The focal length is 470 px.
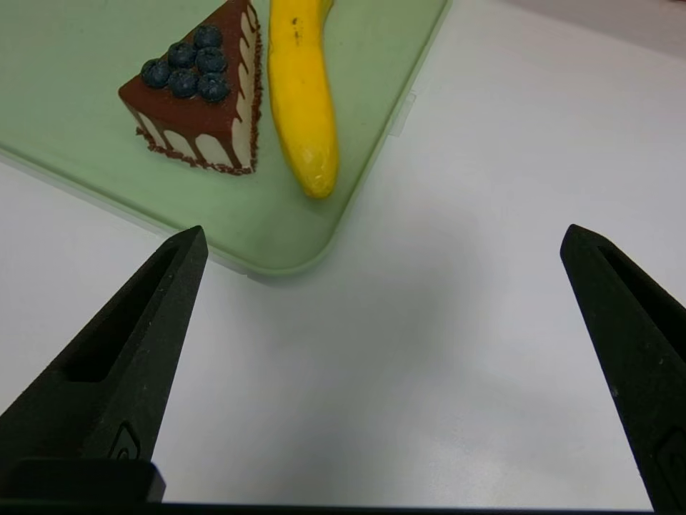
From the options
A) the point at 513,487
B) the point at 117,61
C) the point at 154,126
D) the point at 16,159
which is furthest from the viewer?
the point at 117,61

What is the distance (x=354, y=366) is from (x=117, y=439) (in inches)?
7.06

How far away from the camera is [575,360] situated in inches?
9.33

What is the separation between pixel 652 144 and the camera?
266 millimetres

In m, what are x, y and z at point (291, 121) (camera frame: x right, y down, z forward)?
(-0.027, -0.072, 0.245)

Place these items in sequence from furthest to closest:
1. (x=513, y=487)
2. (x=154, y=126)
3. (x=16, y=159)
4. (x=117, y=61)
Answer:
(x=117, y=61)
(x=16, y=159)
(x=154, y=126)
(x=513, y=487)

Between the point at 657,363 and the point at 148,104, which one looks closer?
the point at 657,363

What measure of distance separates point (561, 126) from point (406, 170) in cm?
9.6

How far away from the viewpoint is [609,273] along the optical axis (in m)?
0.097

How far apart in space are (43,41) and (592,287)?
363 mm

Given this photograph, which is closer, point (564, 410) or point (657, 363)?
point (657, 363)

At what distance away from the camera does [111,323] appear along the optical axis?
8.4cm

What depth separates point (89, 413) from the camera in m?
0.066

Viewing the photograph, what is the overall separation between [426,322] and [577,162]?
12.8cm

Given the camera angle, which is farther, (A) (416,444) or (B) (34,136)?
(B) (34,136)

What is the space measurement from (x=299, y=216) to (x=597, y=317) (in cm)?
18.7

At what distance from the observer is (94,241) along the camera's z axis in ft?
0.889

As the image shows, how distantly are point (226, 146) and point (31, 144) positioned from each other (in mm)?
142

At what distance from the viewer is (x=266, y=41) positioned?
0.296 m

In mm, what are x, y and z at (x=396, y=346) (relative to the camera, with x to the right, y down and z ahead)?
(29, 47, 245)

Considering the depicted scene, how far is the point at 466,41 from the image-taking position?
29.2 centimetres

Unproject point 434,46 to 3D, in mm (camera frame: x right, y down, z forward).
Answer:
(58, -133, 292)

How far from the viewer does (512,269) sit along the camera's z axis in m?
0.252
